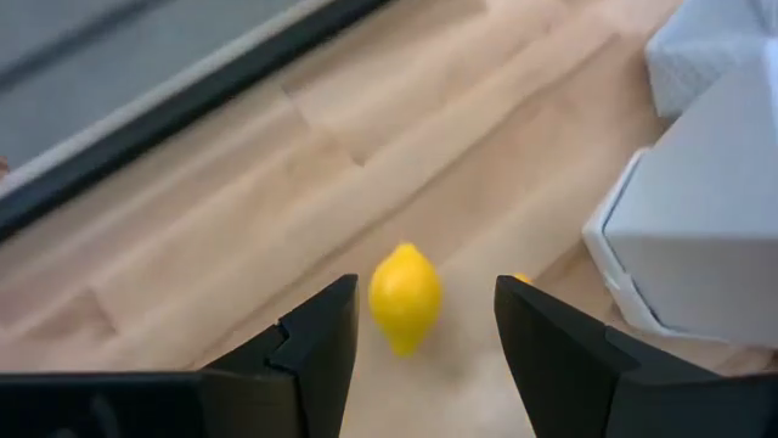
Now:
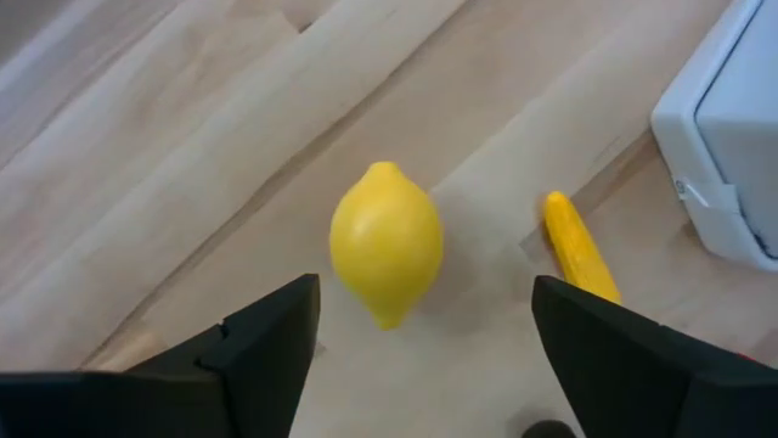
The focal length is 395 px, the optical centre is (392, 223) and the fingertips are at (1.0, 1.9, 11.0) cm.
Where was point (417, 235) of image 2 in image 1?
[425, 292]
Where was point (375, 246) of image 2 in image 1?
[397, 297]
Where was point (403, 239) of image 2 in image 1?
[416, 294]
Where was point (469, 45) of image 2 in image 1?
[466, 178]
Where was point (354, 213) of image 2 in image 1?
[389, 270]
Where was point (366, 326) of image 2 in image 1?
[389, 357]
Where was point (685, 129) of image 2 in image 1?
[597, 238]
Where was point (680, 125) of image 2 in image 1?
[595, 236]
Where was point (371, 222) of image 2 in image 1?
[396, 280]
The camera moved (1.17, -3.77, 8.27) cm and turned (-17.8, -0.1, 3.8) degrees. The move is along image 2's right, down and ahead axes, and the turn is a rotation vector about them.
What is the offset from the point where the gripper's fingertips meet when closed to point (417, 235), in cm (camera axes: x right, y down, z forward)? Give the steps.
Match in image 1: (425, 292)
Lens distortion: small
Corrected for the turn = (425, 292) rotated by (17.8, 0.1, -3.8) degrees = (426, 166)
Shift in y = 166 − 235 = -69 px
Pixels from centre = 166 − 223 = -57 px
Depth = (focal length × move down − pixels from centre × move ahead) / shift = (395 × (-3.77) − (-57) × 8.27) / (-69) = (-1489.15 − (-471.39)) / (-69) = -1017.76 / (-69) = 14.8 cm
Right of the camera = (x − centre x) × depth / focal length = (417 − 392) × 14.8 / 395 = 0.9 cm
Down from the camera = (y − centre y) × depth / focal length = (235 − 223) × 14.8 / 395 = 0.4 cm
From the fingertips = (right, down, depth) − fingertips = (0.9, 0.4, 14.8) − (1.0, 1.9, 11.0) = (-0.1, -1.5, 3.8) cm
Would the fingertips close on that exact spot? no
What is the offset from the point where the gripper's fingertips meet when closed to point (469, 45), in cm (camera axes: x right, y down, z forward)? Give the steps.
Match in image 1: (466, 178)
Lens distortion: small
Corrected for the turn = (466, 178) rotated by (17.8, 0.1, -3.8) degrees = (466, 39)
Shift in y = 39 − 45 = -6 px, too small to triangulate
Estimated depth ≈ 17.7 cm
Right of the camera = (x − centre x) × depth / focal length = (469 − 392) × 17.7 / 395 = 3.5 cm
Down from the camera = (y − centre y) × depth / focal length = (45 − 223) × 17.7 / 395 = -8.0 cm
From the fingertips = (right, down, depth) − fingertips = (3.5, -8.0, 17.7) − (1.0, 1.9, 11.0) = (2.5, -9.9, 6.7) cm
Would the fingertips close on that exact spot? no
